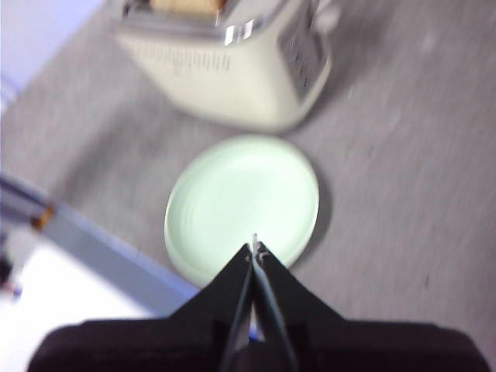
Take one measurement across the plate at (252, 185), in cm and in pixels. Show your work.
Actual size: about 20.0 cm
Edges: (164, 224), (317, 188)
Size in the image = sqrt((317 - 164)^2 + (224 - 188)^2) = 157 px
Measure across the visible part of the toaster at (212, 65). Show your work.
Actual size: about 25.9 cm
Edges: (139, 65), (330, 65)
Size in the image = 330 - 139 = 191 px
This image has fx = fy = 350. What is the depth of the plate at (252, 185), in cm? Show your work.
Distance = focal length * actual size / size in the image = 350 * 20.0 / 157 = 44.6 cm
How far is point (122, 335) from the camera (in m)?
0.055
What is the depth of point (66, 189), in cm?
57.4
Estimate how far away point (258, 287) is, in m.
0.108
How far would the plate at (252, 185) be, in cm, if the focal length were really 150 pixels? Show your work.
Distance = focal length * actual size / size in the image = 150 * 20.0 / 157 = 19.1 cm
